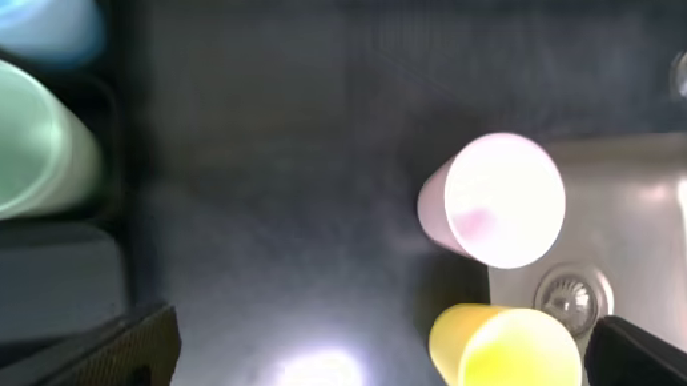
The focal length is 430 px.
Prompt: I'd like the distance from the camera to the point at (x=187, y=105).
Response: Around 11.6in.

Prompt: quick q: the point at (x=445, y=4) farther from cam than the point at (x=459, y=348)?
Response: Yes.

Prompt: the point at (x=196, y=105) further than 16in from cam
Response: No.

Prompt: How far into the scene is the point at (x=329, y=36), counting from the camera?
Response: Around 12.7in.

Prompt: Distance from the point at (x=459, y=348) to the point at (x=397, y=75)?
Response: Around 7.9in.

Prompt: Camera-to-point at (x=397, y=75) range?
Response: Around 13.0in.

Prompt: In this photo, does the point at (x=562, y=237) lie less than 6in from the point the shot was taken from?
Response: No.

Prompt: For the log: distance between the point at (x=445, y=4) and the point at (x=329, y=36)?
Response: Around 4.0in.

